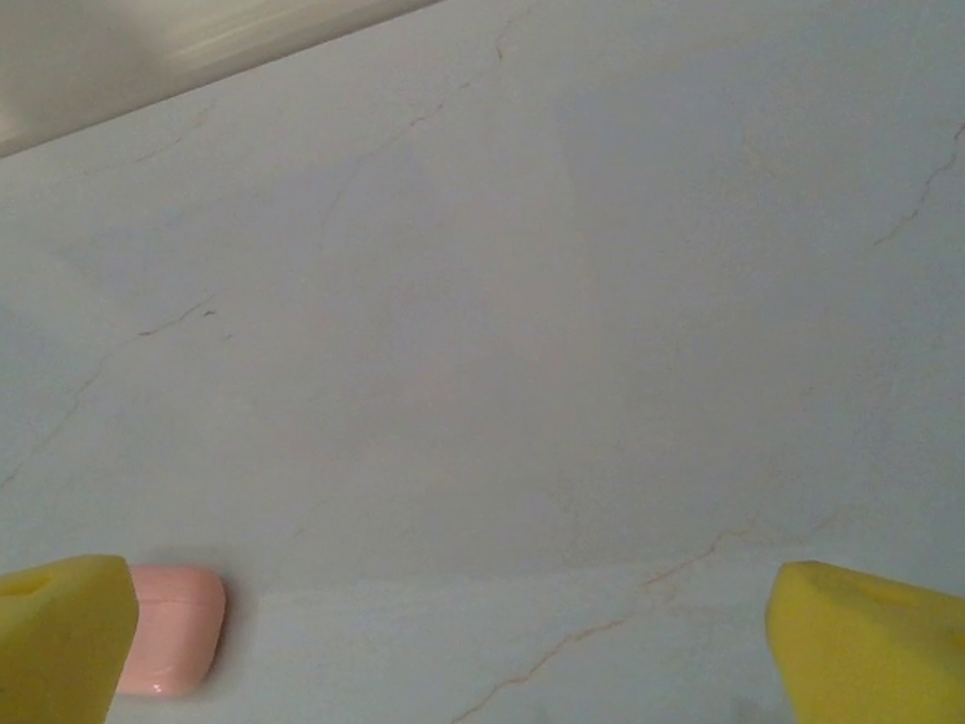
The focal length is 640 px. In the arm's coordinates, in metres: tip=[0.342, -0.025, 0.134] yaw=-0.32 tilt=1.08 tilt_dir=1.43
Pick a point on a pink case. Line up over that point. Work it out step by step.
Pink case: at (174, 630)
Spot straight below the gripper: (578, 687)
Error right in the image ≈ -0.135 m
Error up in the image ≈ 0.020 m
Image right, in the arm's axes = (cos(yaw), sin(yaw)) = (cos(-0.32), sin(-0.32)) = (0.949, -0.315)
Image up, in the arm's axes = (-sin(yaw), cos(yaw)) = (0.315, 0.949)
Move = error right · image right + error up · image up = -0.135 · (0.949, -0.315) + 0.020 · (0.315, 0.949) = (-0.122, 0.062) m
Goal = tip + move = (0.342, -0.025) + (-0.122, 0.062) = (0.220, 0.037) m
Distance to move = √((-0.122)² + 0.062²) = 0.137 m
Lined up before the move (within 0.02 m)? 0.137 ≥ 0.02, so no
